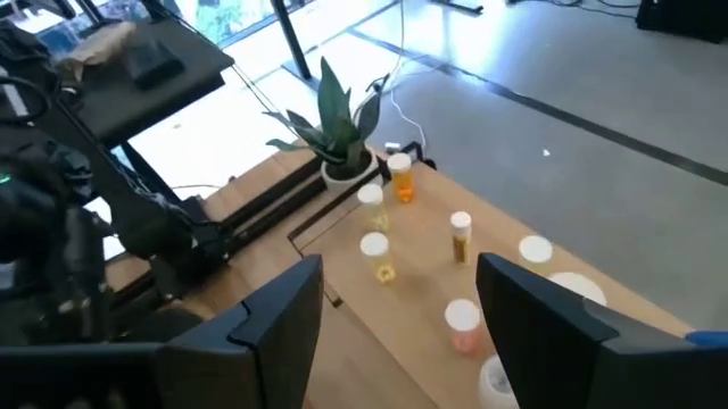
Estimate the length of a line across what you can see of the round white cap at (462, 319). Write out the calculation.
Actual size ≈ 2.5 cm
Edge pixels: (462, 299), (462, 331)
Size in pixels = 331 − 299 = 32 px
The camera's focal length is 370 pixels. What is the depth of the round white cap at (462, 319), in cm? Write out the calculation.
Depth = focal length × actual size / size in pixels = 370 × 2.5 / 32 = 28.9 cm
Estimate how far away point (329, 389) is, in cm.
47.1
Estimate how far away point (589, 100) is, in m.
1.965
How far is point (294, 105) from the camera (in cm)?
251.0
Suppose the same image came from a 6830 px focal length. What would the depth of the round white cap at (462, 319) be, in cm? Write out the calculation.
Depth = focal length × actual size / size in pixels = 6830 × 2.5 / 32 = 533.6 cm
